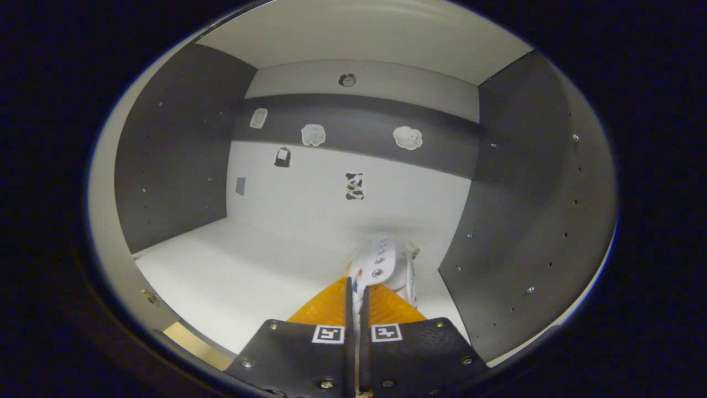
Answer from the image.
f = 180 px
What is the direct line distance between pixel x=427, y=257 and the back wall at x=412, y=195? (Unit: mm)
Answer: approximately 151 millimeters
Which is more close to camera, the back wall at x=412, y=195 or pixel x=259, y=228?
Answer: the back wall at x=412, y=195
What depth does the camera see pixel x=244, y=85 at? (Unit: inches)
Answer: approximately 10.3 inches
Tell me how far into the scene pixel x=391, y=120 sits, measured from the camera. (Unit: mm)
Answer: approximately 272 millimeters
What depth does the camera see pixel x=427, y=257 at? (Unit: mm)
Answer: approximately 328 millimeters
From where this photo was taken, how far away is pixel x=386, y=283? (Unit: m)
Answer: approximately 0.125 meters
